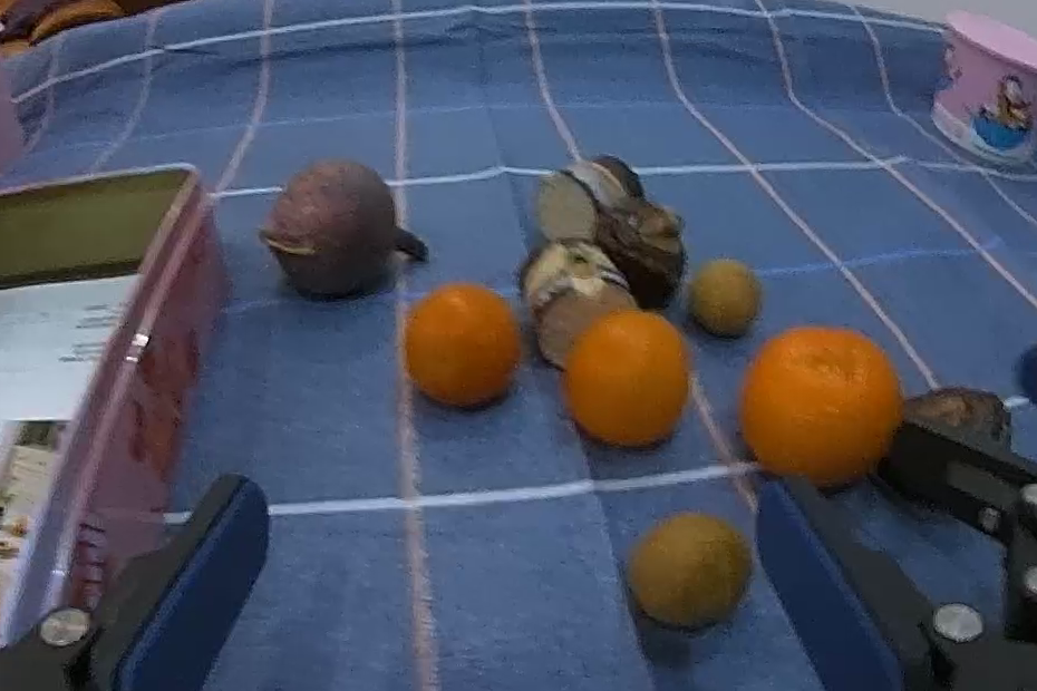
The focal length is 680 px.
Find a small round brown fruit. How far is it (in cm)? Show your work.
Position in the image: (725, 293)
Endpoints: (713, 333), (737, 261)
Size in pixels = √((737 - 713)² + (333 - 261)²) = 76 px
Physical size ≈ 2.6 cm
Distance from the camera = focal length × physical size / size in pixels = 680 × 2.6 / 76 = 23.3 cm
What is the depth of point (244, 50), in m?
0.412
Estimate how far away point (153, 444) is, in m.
0.162
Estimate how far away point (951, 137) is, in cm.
40.4
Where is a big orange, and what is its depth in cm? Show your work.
Position in the image: (626, 363)
Endpoints: (627, 310), (627, 446)
Size in pixels = 446 - 310 = 136 px
Physical size ≈ 3.7 cm
Distance from the camera = focal length × physical size / size in pixels = 680 × 3.7 / 136 = 18.5 cm
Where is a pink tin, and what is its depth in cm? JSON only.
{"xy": [1004, 81], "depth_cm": 35.0}
